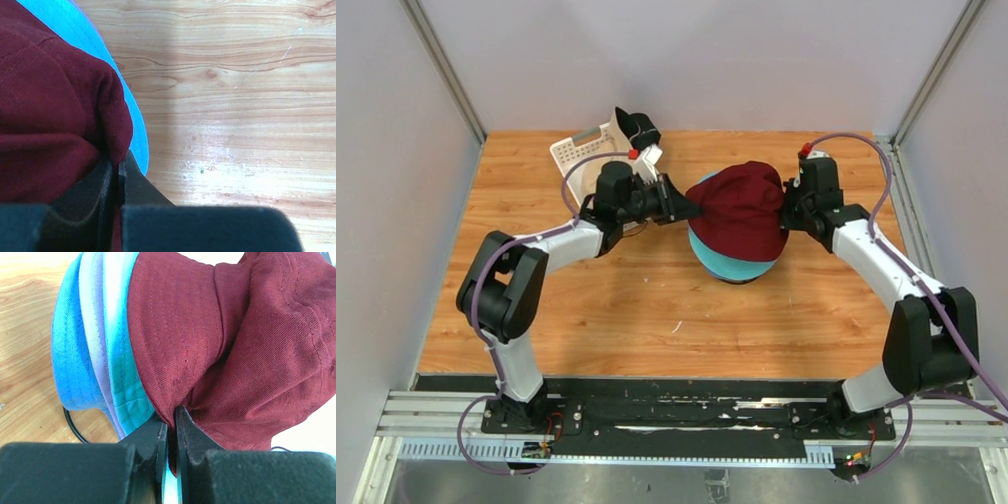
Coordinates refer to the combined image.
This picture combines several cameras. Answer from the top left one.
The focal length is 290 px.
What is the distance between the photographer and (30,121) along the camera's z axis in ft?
0.352

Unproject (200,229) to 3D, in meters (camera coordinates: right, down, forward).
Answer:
(0.003, 0.012, 0.034)

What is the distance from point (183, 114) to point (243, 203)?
0.322 feet

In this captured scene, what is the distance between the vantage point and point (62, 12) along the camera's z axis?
14.1 centimetres

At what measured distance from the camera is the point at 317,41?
26.1cm

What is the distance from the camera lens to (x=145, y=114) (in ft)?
0.888

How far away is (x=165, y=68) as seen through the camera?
0.875ft

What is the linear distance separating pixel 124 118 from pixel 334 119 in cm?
21.0

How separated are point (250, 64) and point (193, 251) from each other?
252mm

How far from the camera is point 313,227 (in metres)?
0.274

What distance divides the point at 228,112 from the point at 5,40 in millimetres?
202

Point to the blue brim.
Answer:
(135, 117)

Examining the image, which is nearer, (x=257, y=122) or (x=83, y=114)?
(x=83, y=114)

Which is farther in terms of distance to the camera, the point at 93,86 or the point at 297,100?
the point at 297,100

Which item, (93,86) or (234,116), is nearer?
(93,86)

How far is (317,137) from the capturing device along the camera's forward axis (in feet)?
0.878

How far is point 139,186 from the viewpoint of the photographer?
0.095m

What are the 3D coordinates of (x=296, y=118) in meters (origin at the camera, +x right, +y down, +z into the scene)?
(0.111, -0.007, 0.267)
